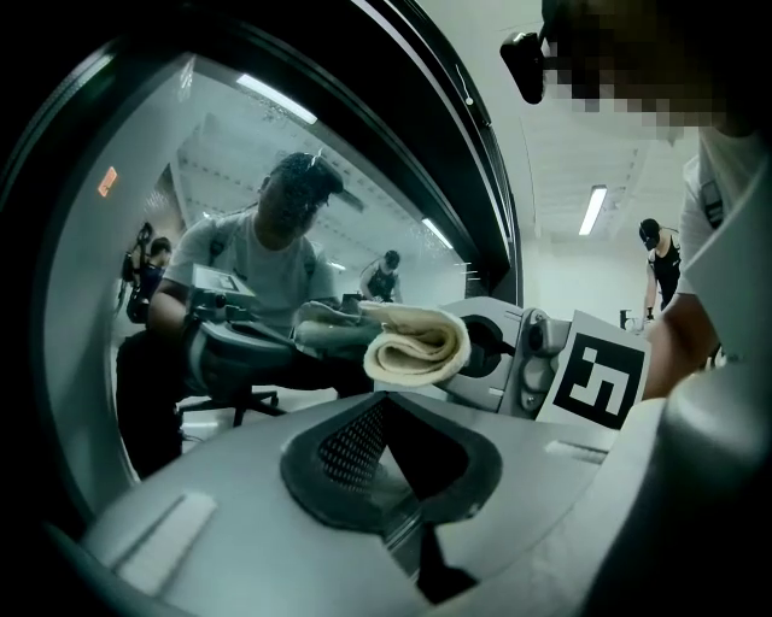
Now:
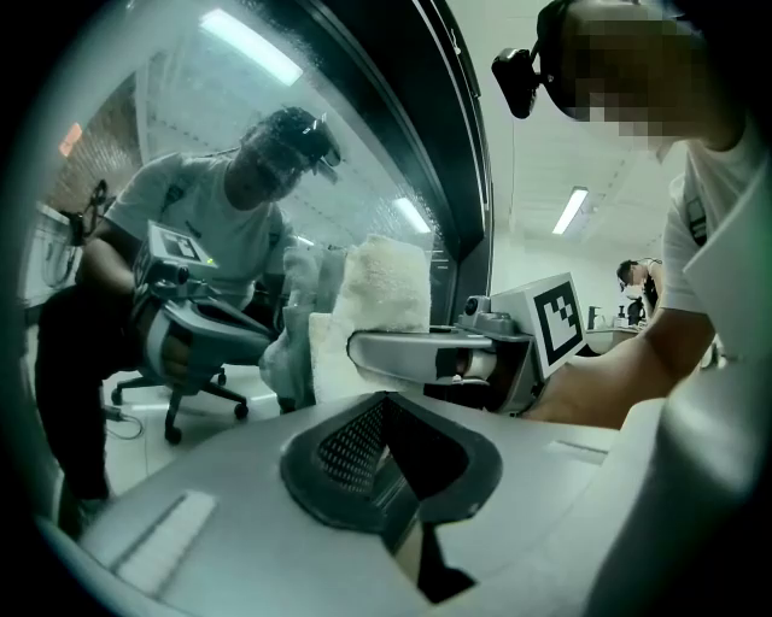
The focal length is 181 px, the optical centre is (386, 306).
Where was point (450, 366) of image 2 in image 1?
moved
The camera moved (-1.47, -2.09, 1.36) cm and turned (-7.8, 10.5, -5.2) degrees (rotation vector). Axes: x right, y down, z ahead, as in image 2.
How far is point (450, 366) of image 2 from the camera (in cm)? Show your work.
Match in image 1: it moved, so can't triangulate
Depth: about 11.4 cm
